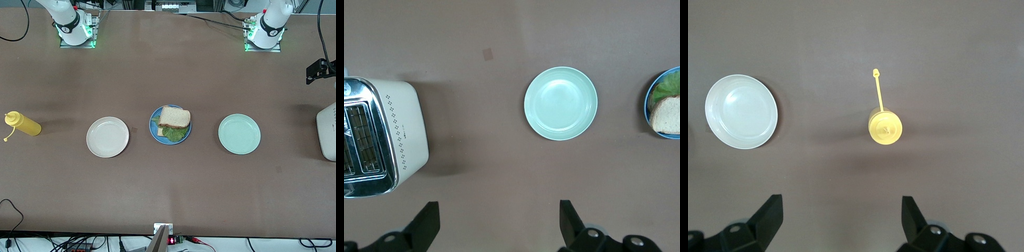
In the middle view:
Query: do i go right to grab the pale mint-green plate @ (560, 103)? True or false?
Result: true
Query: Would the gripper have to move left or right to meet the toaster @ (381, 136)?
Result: left
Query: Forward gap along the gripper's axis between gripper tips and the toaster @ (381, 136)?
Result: approximately 9.7 inches
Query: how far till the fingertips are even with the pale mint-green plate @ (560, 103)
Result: approximately 16.3 inches
